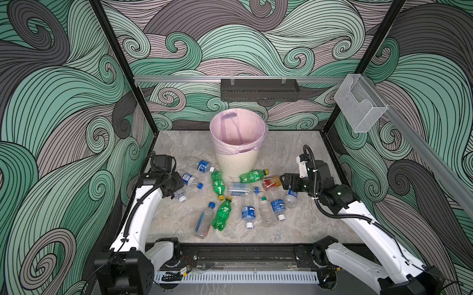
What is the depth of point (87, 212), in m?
0.697
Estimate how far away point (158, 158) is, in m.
0.625
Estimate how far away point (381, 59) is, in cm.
81.4
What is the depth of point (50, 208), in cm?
55.9
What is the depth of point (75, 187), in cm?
64.5
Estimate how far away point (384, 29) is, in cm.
77.6
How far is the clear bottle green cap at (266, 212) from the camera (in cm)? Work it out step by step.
Endpoints: (262, 197), (270, 227)
Real size ≈ 13.9 cm
Apparent size = √((270 - 262)² + (227 - 197)²) = 31 px
Focal length ≈ 180 px
Depth = focal length · real size / apparent size = 180 · 13.9 / 31 = 80.7 cm
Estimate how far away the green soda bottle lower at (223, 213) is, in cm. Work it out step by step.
Endpoints: (215, 229), (231, 197)
Real size ≈ 16.4 cm
Apparent size = √((231 - 215)² + (229 - 197)²) = 36 px
Depth = focal length · real size / apparent size = 180 · 16.4 / 36 = 82.0 cm
